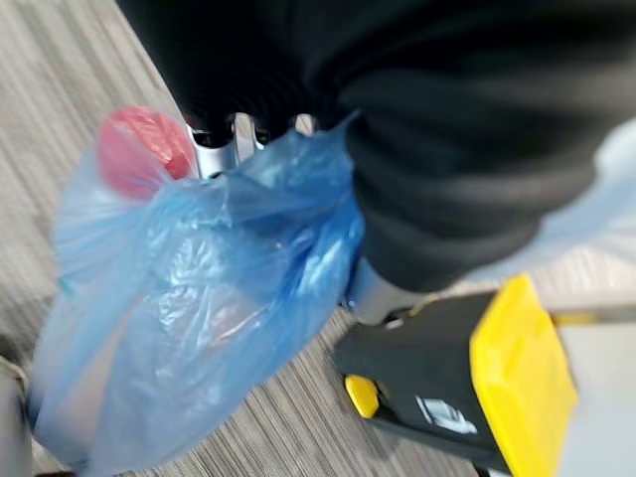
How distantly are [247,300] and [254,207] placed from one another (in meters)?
0.029

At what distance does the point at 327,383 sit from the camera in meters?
0.749

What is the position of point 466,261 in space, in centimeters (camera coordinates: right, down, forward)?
(3.6, 0.1, 7.8)

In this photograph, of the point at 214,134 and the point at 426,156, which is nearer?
the point at 426,156

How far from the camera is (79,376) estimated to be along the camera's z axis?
15.2 cm

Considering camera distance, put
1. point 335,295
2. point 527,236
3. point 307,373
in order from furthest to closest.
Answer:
point 307,373 → point 335,295 → point 527,236

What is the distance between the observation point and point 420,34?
46 millimetres

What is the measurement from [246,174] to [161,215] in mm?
35

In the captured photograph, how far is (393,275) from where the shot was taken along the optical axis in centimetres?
9.0

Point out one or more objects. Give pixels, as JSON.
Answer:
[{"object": "blue bag", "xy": [199, 298]}]

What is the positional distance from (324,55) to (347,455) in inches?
34.11

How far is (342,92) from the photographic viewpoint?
0.209 ft

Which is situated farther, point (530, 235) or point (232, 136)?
point (232, 136)

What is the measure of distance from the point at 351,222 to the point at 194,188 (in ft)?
0.199

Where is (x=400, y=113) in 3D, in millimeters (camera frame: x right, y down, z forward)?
(13, -25, 54)

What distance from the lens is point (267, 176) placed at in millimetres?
95

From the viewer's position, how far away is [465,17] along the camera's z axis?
44 millimetres

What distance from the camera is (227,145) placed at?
13.0 centimetres
